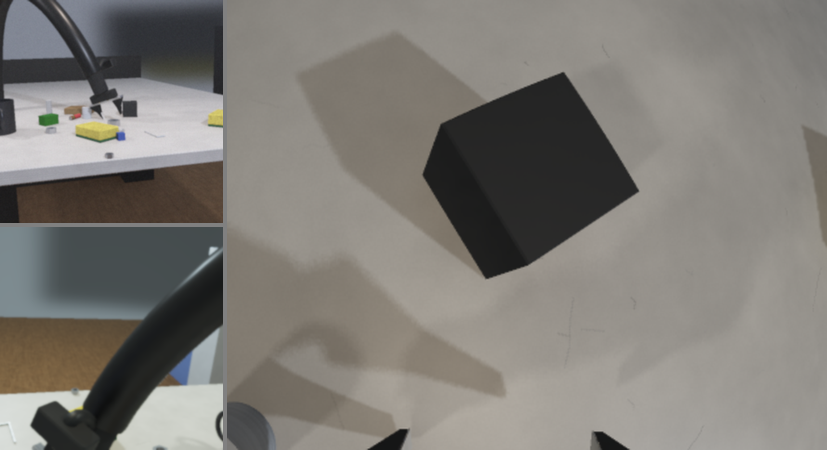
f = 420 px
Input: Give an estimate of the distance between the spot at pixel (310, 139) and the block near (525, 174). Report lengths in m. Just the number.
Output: 0.090
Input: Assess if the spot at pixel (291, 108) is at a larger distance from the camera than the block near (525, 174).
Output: Yes
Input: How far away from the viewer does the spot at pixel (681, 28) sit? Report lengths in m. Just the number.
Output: 0.237
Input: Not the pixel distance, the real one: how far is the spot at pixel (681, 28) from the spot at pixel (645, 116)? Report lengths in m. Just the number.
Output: 0.086
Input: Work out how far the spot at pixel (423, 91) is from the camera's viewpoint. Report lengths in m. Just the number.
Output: 0.167
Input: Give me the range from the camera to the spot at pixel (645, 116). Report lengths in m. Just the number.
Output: 0.207
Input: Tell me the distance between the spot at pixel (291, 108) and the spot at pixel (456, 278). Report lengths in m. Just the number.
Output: 0.097
